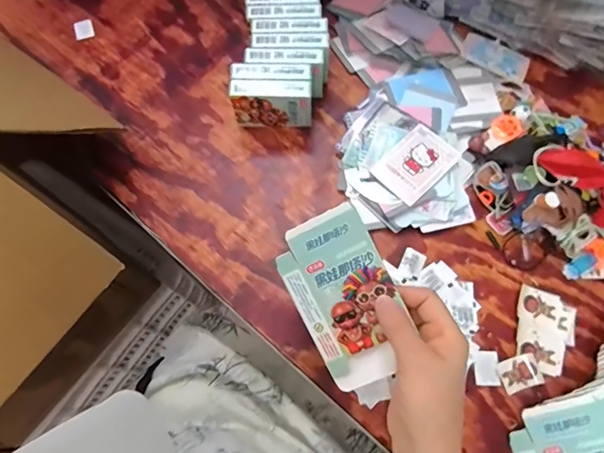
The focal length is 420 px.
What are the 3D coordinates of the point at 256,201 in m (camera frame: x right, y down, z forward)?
(-0.053, -0.029, 0.484)

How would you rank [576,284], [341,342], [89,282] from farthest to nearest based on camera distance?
1. [576,284]
2. [89,282]
3. [341,342]

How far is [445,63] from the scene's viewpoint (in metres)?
0.53

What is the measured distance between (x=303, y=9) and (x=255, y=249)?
29.7cm

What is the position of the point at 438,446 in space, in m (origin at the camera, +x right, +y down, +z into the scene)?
(0.091, 0.147, 0.277)

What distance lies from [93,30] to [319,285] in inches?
19.74

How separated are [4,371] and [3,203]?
0.14 metres

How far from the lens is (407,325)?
0.32 meters

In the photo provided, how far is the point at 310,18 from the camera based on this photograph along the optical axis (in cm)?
50.1

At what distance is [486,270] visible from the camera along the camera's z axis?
44.8cm

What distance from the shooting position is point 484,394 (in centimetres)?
40.4

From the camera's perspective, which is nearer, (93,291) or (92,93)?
(93,291)

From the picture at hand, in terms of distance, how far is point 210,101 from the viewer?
0.54 m

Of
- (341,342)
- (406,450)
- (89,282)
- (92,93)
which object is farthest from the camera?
(92,93)

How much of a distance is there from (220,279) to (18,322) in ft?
0.60

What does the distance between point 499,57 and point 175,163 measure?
1.428 feet

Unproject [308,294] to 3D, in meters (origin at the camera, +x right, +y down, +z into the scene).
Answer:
(0.006, 0.059, 0.357)

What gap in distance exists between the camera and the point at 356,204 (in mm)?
471

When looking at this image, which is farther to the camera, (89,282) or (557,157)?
(557,157)

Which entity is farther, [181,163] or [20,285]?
[181,163]

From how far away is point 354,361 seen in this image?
35.6 cm

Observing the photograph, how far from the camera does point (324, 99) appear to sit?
0.53 metres

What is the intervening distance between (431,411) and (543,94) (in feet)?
1.43
